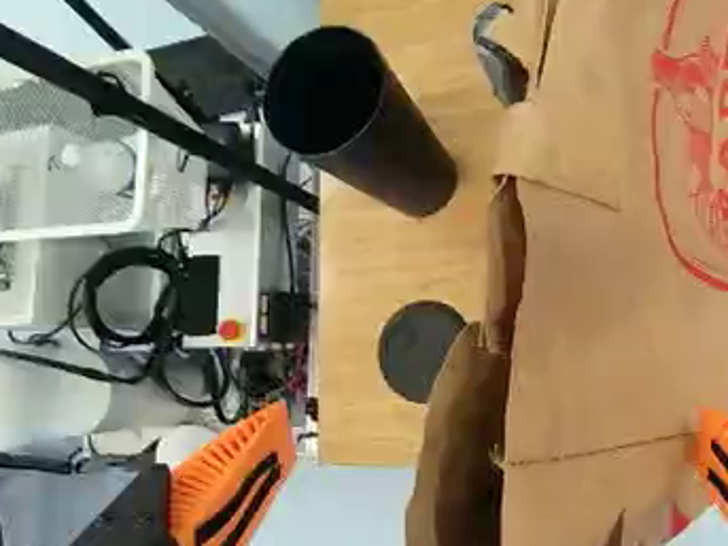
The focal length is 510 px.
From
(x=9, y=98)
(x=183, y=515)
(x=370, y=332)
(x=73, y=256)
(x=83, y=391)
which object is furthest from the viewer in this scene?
(x=73, y=256)

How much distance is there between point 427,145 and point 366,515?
3.504 feet

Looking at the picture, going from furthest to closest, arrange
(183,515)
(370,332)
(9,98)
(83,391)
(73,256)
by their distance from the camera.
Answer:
(73,256) → (9,98) → (83,391) → (370,332) → (183,515)

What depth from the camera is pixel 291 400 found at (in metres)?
0.892

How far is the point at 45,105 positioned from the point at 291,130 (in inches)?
24.11

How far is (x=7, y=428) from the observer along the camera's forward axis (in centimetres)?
63.9

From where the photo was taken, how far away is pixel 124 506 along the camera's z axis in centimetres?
12.8

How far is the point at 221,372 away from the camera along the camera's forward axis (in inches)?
35.23

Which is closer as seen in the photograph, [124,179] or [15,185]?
[124,179]

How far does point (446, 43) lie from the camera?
0.508m

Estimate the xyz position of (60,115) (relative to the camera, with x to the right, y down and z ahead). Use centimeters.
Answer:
(-42.0, -22.1, 86.7)

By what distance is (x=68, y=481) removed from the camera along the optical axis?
1700 millimetres

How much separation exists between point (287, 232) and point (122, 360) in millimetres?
297

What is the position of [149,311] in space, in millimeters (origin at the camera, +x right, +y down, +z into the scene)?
(-360, 70, 997)

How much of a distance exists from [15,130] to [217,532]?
950mm

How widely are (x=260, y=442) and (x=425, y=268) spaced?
331mm

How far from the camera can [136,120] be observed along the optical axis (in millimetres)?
617

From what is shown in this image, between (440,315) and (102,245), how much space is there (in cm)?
70.3

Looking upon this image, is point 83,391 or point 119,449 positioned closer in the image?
point 83,391

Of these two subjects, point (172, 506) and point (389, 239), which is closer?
point (172, 506)

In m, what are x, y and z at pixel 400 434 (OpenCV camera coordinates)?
(0.032, 0.148, 0.463)

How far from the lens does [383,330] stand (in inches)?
19.21

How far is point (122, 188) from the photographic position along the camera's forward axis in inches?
29.67
